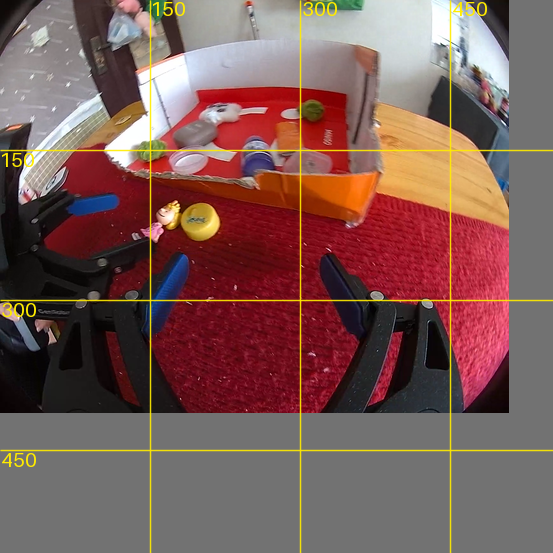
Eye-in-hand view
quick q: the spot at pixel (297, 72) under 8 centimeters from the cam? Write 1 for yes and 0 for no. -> 0
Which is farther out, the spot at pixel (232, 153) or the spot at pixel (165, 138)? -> spot at pixel (165, 138)
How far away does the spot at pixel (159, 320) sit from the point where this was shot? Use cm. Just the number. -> 6.7
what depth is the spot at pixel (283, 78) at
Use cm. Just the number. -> 22.6
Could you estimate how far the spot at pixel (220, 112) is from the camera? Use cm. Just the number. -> 23.6
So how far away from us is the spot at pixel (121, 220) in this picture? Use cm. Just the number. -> 17.3
